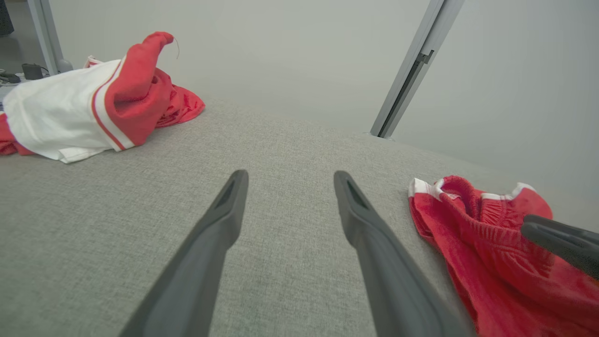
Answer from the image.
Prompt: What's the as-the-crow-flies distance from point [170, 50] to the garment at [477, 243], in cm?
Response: Roughly 76.9 cm.

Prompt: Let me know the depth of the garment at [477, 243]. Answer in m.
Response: The garment at [477, 243] sits about 0.180 m away.

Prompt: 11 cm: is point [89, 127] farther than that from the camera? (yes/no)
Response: yes

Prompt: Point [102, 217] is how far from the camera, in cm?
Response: That's 17.0 cm.

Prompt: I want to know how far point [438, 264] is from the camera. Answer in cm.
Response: Looks like 19.7 cm.

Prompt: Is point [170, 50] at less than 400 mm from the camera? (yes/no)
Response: no

